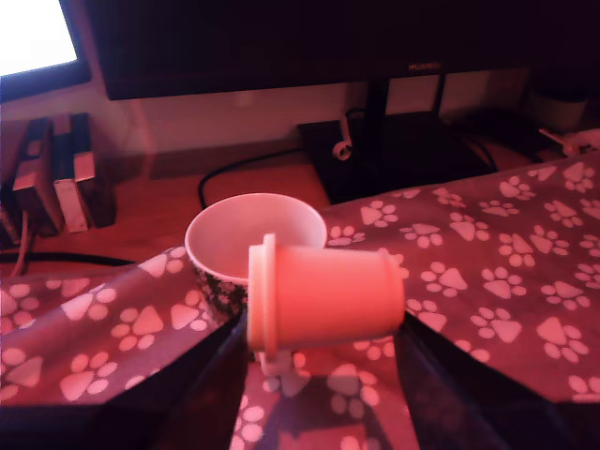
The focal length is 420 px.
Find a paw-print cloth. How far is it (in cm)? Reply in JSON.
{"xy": [488, 271], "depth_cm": 32.9}
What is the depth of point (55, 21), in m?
0.293
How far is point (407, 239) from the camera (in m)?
0.336
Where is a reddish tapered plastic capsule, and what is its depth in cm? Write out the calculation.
Pixel: (324, 294)
Opposite edges: (248, 295), (404, 298)
Apparent size = √((404 − 248)² + (298 − 295)²) = 156 px
Actual size ≈ 4.2 cm
Distance from the camera = focal length × actual size ÷ apparent size = 420 × 4.2 ÷ 156 = 11.3 cm
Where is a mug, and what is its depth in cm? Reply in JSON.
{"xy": [221, 242], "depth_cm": 27.8}
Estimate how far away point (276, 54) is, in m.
0.341
